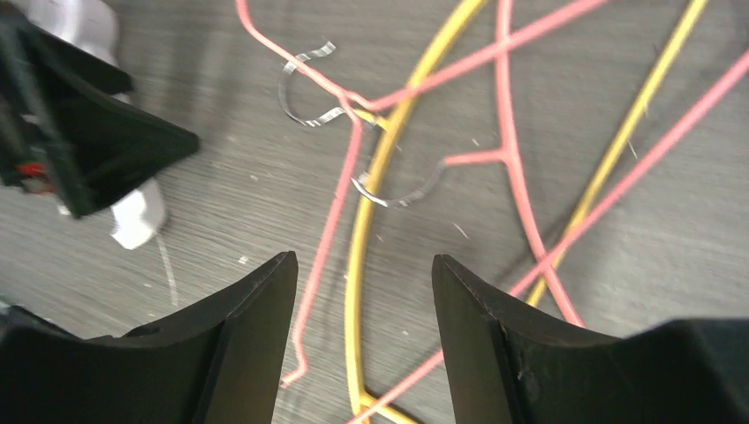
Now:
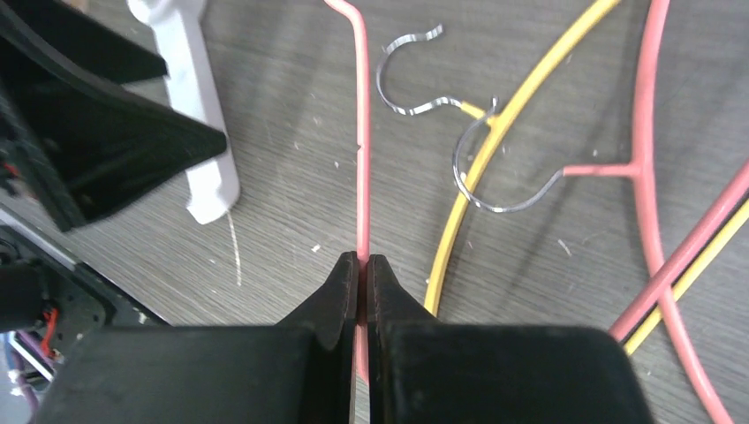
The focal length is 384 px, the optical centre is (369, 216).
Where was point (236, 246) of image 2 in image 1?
[168, 267]
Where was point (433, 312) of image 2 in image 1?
[355, 306]
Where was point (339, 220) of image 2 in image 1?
[261, 230]
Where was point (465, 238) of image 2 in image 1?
[374, 233]
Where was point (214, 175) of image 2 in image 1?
[138, 201]
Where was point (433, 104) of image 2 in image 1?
[333, 113]
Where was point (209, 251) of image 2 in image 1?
[143, 275]
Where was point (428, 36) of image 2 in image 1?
[324, 52]
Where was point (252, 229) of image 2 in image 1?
[181, 248]
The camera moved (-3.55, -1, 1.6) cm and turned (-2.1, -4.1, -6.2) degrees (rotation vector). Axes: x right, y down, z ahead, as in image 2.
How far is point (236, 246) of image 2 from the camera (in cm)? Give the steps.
Match in image 1: (168, 267)
Lens distortion: small
With the camera's turn undone = (168, 267) rotated by (2.1, 4.1, 6.2) degrees = (199, 232)
Disparity in x = 199 - 236 = -37 px
Pixels from centre = 199 - 369 = -170 px
Depth = (focal length * move right - pixels from centre * move ahead) / disparity = (384 * (-3.55) - (-170) * 1.6) / (-37) = (-1363.2 - (-272)) / (-37) = -1091.2 / (-37) = 29.5 cm
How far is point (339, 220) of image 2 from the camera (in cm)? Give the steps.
Match in image 1: (261, 230)
Lens distortion: small
With the camera's turn undone = (261, 230) rotated by (2.1, 4.1, 6.2) degrees = (290, 206)
Disparity in x = 290 - 339 = -49 px
Pixels from centre = 290 - 369 = -79 px
Depth = (focal length * move right - pixels from centre * move ahead) / disparity = (384 * (-3.55) - (-79) * 1.6) / (-49) = (-1363.2 - (-126.4)) / (-49) = -1236.8 / (-49) = 25.2 cm
